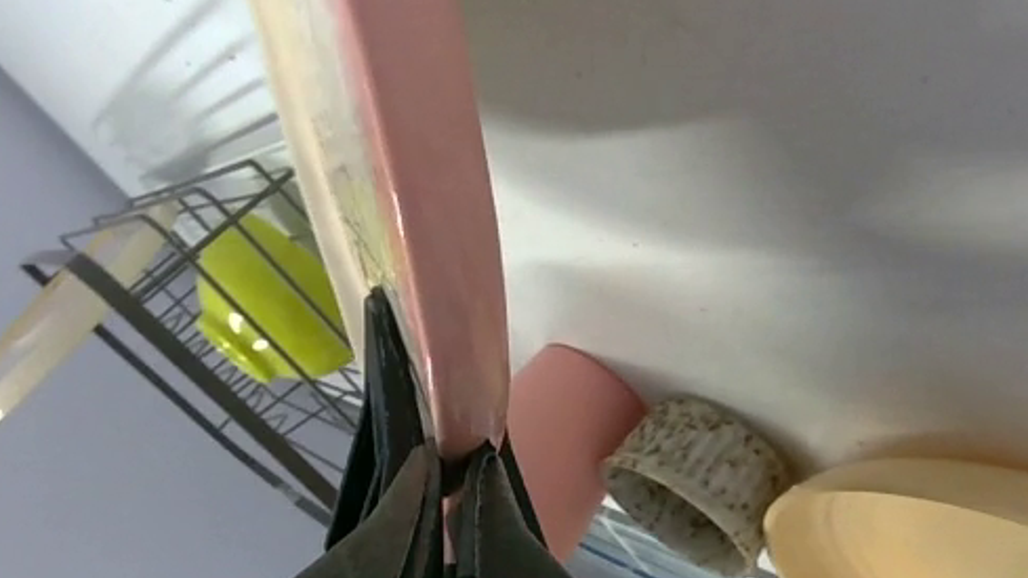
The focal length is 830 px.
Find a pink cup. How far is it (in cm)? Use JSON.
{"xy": [572, 413], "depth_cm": 35.0}
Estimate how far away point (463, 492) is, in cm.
11.9
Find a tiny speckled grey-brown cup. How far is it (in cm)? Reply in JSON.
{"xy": [694, 476], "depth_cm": 30.0}
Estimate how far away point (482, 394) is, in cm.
13.6
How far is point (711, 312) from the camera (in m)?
0.268
